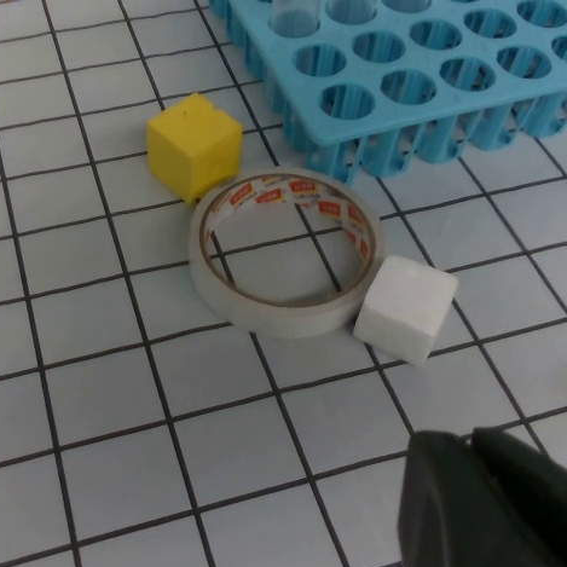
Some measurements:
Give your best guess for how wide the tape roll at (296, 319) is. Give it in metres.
I'd say 0.093 metres.
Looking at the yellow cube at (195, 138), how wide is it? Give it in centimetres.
I'd put it at 5.3 centimetres.
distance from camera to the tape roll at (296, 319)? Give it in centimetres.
Somewhere near 33.8 centimetres.
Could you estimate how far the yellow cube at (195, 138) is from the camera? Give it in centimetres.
Somewhere near 37.8 centimetres.
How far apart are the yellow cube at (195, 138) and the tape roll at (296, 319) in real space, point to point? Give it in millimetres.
It's about 110 millimetres.
